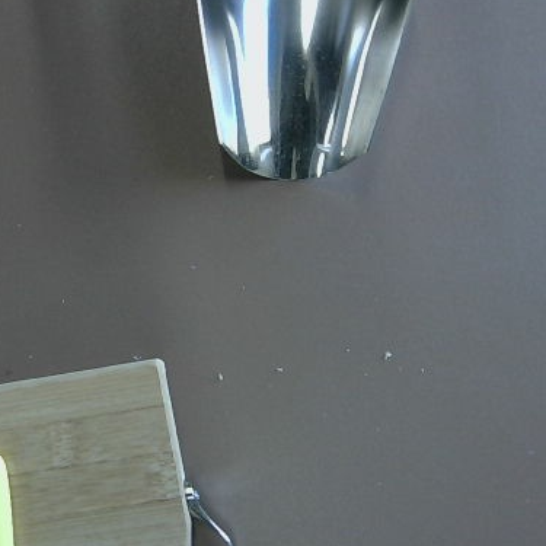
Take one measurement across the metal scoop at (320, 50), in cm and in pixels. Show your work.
Physical size ≈ 8.7 cm
Opposite edges: (204, 50), (398, 50)
Size in the image = 398 - 204 = 194 px
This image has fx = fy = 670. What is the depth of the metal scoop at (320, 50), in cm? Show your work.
Distance = focal length * physical size / size in the image = 670 * 8.7 / 194 = 30.0 cm
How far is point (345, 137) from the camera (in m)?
0.313
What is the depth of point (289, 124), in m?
0.314
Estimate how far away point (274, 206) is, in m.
0.327
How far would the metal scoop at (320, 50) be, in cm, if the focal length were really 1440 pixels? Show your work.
Distance = focal length * physical size / size in the image = 1440 * 8.7 / 194 = 64.6 cm
